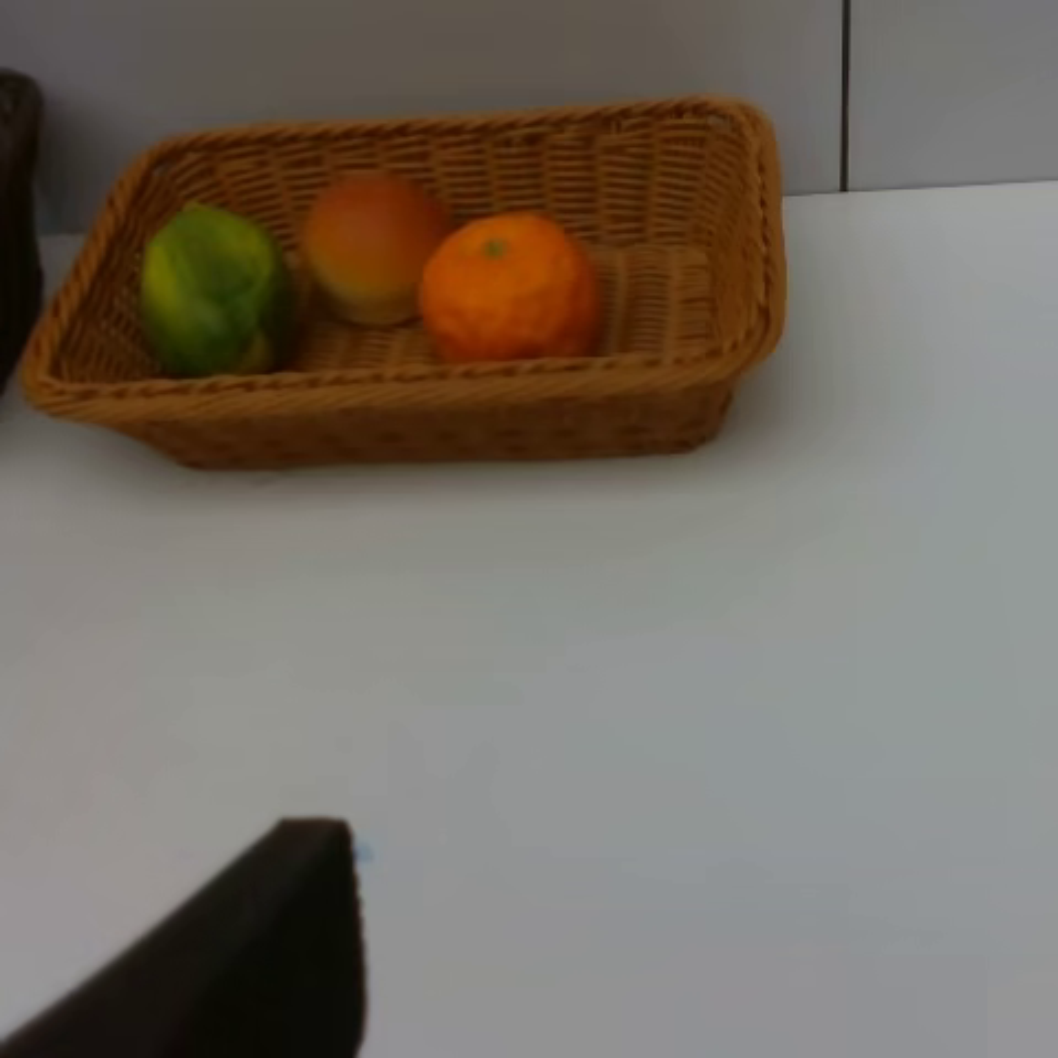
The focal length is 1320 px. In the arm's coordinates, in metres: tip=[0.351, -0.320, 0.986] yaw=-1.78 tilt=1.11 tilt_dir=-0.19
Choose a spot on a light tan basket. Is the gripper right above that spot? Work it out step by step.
Light tan basket: at (439, 411)
Spot straight below the gripper: below the image
Error right in the image: about -0.113 m
Error up in the image: about 0.317 m
Image right, in the arm's axes = (cos(yaw), sin(yaw)) = (cos(-1.78), sin(-1.78)) = (-0.208, -0.978)
Image up, in the arm's axes = (-sin(yaw), cos(yaw)) = (0.978, -0.208)
Move = error right * image right + error up * image up = -0.113 * (-0.208, -0.978) + 0.317 * (0.978, -0.208) = (0.334, 0.045) m
Goal = tip + move = (0.351, -0.320) + (0.334, 0.045) = (0.685, -0.275) m
Length of the move = sqrt(0.334^2 + 0.045^2) = 0.337 m
Lined up (within 0.02 m)? 0.337 >= 0.02, so no
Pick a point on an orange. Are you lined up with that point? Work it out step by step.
Orange: at (510, 289)
Spot straight below the gripper: below the image
Error right in the image: about -0.088 m
Error up in the image: about 0.373 m
Image right, in the arm's axes = (cos(yaw), sin(yaw)) = (cos(-1.78), sin(-1.78)) = (-0.208, -0.978)
Image up, in the arm's axes = (-sin(yaw), cos(yaw)) = (0.978, -0.208)
Move = error right * image right + error up * image up = -0.088 * (-0.208, -0.978) + 0.373 * (0.978, -0.208) = (0.383, 0.008) m
Goal = tip + move = (0.351, -0.320) + (0.383, 0.008) = (0.734, -0.312) m
Length of the move = sqrt(0.383^2 + 0.008^2) = 0.383 m
Lined up (within 0.02 m)? 0.383 >= 0.02, so no
